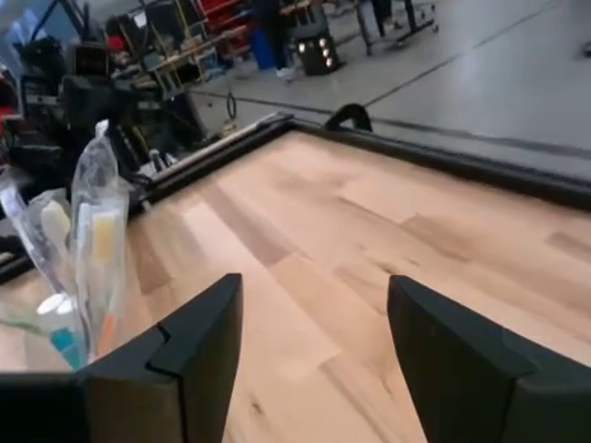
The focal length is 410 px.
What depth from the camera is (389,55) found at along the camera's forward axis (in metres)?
4.75

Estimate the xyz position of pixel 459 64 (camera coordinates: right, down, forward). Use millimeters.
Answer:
(1443, -1391, 3698)

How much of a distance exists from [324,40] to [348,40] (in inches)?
30.52

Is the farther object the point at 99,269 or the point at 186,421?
the point at 99,269

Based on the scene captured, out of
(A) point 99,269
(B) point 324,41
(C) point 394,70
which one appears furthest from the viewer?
(B) point 324,41

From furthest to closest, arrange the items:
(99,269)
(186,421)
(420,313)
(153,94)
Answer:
(153,94) > (99,269) > (420,313) > (186,421)

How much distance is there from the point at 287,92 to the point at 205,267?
188.54 inches

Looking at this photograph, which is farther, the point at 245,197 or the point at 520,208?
the point at 245,197

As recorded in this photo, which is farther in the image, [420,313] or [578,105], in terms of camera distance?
[578,105]

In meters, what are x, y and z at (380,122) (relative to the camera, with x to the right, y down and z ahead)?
(0.643, -0.754, 3.182)

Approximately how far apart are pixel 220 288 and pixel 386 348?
0.23 metres

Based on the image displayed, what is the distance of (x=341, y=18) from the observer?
18.190ft

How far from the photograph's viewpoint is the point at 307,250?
0.44 m

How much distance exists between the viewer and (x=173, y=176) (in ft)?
2.54

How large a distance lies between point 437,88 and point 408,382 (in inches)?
143.41

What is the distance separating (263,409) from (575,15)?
459.4 centimetres

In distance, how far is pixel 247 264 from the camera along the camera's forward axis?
0.46 metres

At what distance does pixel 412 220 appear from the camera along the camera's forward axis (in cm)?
41.8

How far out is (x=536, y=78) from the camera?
2.89 meters

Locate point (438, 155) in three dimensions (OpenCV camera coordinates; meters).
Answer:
(0.165, -0.076, 0.486)

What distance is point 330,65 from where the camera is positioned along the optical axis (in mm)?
5058

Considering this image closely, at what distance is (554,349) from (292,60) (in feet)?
18.94

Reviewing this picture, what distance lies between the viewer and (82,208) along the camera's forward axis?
0.24 metres
